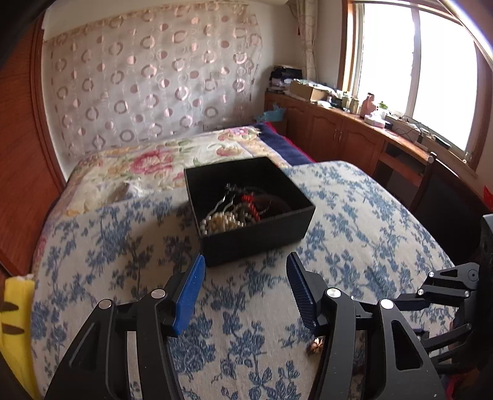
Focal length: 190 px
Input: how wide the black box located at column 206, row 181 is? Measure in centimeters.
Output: 14.1cm
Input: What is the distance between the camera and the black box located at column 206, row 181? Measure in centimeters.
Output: 26.3cm
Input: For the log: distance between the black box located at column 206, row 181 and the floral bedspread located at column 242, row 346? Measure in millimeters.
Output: 212mm
